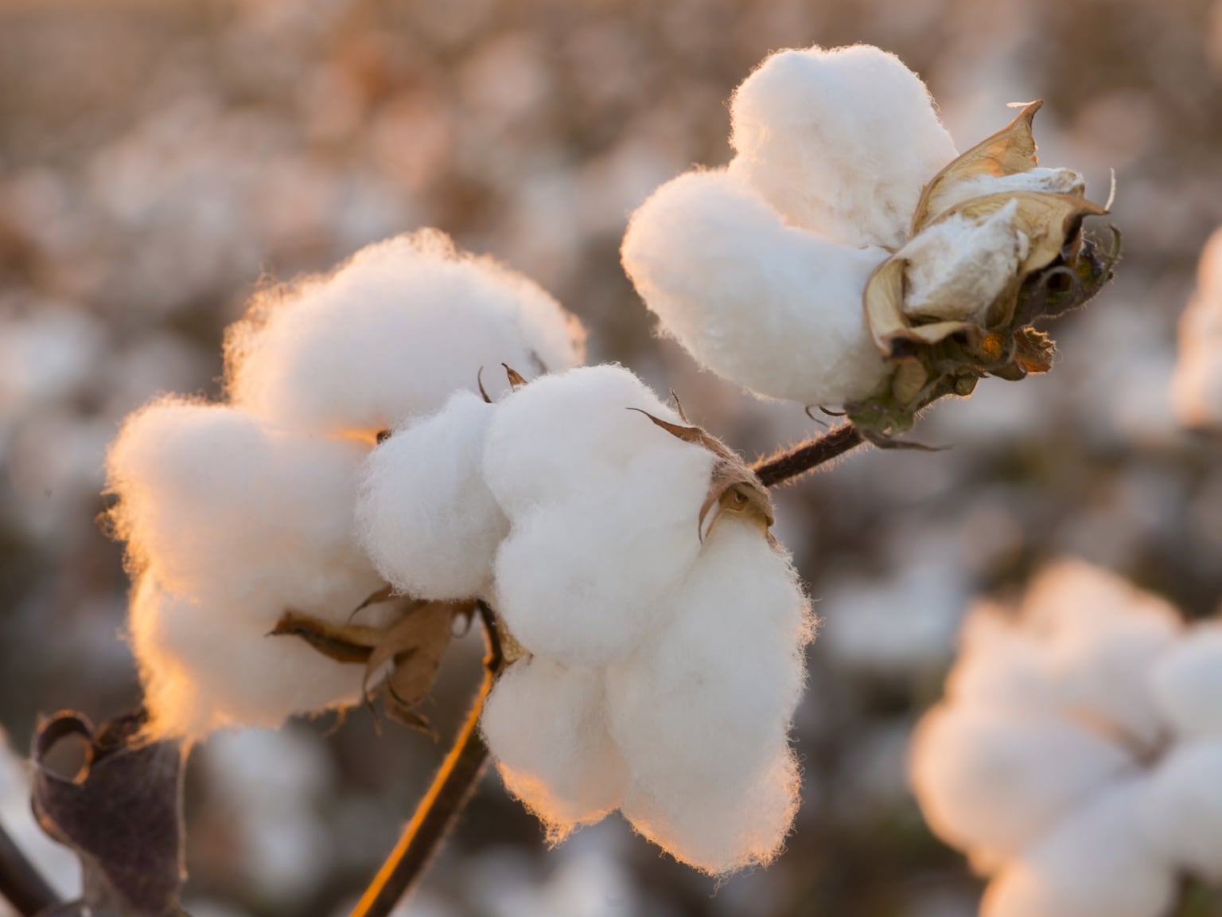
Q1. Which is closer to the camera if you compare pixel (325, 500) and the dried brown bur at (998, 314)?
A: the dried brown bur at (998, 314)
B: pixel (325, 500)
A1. A: the dried brown bur at (998, 314)

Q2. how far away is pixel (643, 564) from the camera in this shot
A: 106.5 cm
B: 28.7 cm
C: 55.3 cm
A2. B: 28.7 cm

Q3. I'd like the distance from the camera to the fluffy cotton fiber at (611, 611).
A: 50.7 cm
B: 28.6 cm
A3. B: 28.6 cm

